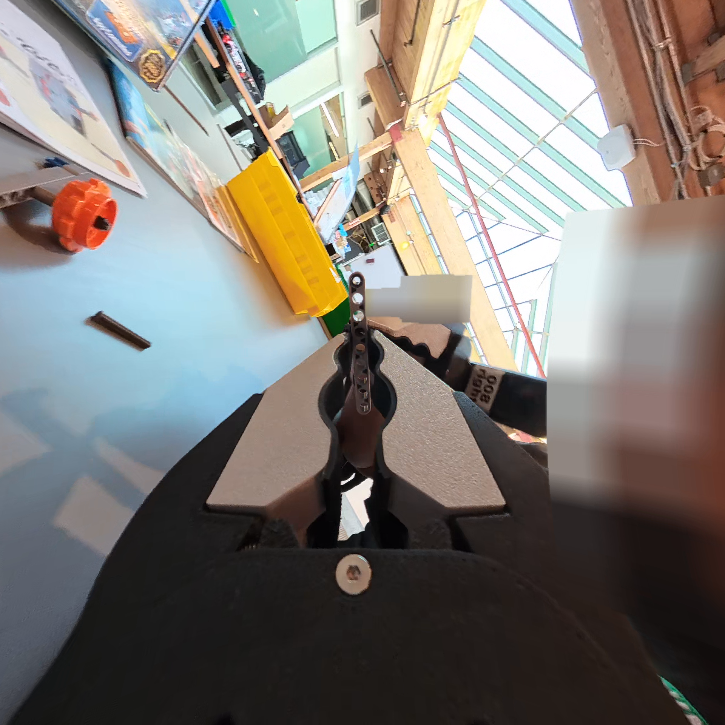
**Question:** What's the depth to the spot at pixel (59, 599)? I need it in cm.
**Answer:** 9.9 centimeters

**Question:** What's the depth to the spot at pixel (273, 268)? I need it in cm.
**Answer:** 58.0 centimeters

**Question:** What's the depth to the spot at pixel (467, 603)? I need it in cm.
**Answer:** 4.7 centimeters

